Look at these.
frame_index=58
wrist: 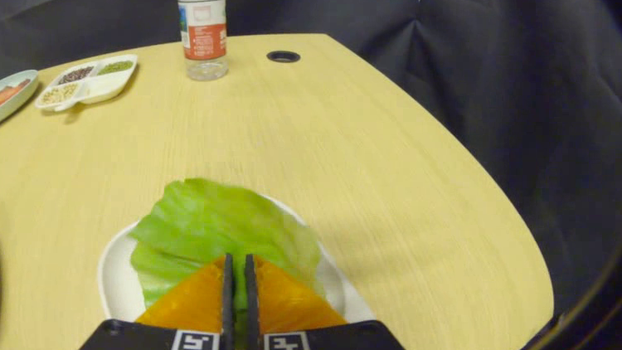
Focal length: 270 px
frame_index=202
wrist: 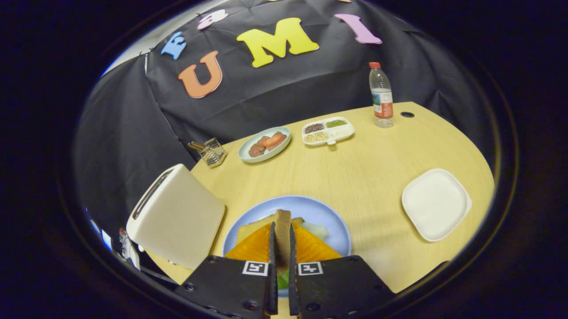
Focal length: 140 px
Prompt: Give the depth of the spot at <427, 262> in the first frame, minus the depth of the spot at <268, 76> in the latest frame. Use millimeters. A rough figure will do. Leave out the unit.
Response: -407

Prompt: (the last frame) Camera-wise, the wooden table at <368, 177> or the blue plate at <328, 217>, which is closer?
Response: blue plate

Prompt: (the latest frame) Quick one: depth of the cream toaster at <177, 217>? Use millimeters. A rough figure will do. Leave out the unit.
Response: 172

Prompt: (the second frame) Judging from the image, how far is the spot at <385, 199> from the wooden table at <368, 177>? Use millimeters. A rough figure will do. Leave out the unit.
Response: 68

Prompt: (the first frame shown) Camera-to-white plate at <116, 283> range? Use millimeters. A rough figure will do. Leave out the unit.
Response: 130

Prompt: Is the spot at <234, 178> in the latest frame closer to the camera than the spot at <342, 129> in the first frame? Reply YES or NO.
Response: NO

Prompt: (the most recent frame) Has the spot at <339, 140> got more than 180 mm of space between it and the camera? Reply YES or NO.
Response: YES

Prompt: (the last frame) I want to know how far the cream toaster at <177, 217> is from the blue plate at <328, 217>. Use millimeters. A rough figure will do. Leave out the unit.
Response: 254

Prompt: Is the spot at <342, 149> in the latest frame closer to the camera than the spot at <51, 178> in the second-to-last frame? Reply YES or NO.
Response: NO

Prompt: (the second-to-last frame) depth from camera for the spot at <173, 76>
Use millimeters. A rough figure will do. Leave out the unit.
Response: 347

